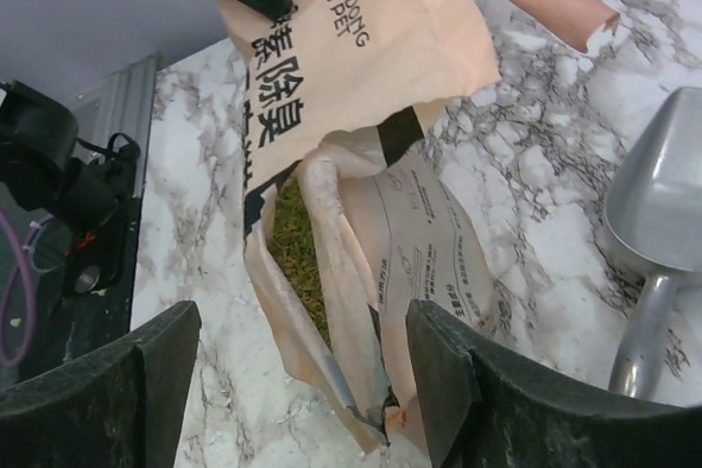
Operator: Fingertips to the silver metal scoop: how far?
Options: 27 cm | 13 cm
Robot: 27 cm
